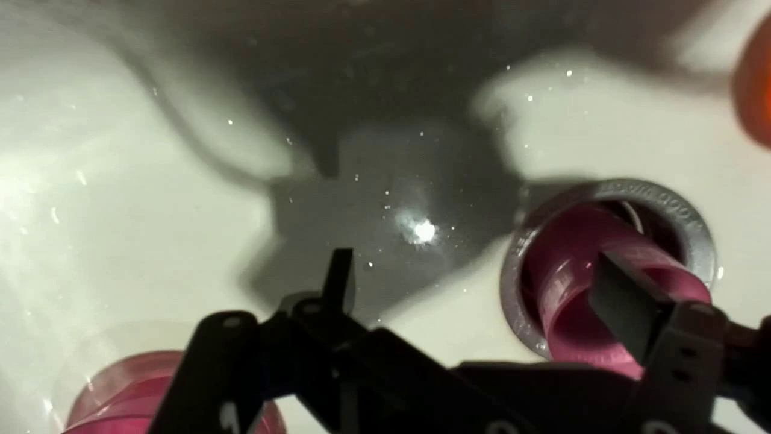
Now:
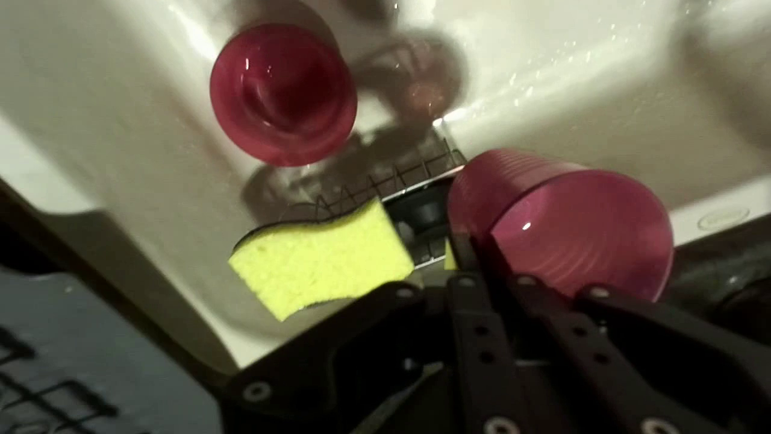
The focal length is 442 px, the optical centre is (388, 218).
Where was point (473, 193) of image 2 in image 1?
moved
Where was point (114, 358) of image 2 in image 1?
out of view
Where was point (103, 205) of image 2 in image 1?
out of view
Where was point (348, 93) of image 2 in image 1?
out of view
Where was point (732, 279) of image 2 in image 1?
out of view
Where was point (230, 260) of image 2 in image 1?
out of view
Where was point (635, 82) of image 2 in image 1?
out of view
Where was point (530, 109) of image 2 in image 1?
out of view
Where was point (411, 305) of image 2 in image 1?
on the gripper
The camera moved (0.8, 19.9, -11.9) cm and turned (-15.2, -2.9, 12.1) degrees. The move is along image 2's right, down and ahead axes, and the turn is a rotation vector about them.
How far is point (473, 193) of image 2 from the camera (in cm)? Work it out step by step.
In image 1: it moved, so can't triangulate
Depth by eye ≈ 18.3 cm
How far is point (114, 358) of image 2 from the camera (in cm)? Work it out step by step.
In image 1: out of view, so can't triangulate
Depth by eye ≈ 25.2 cm
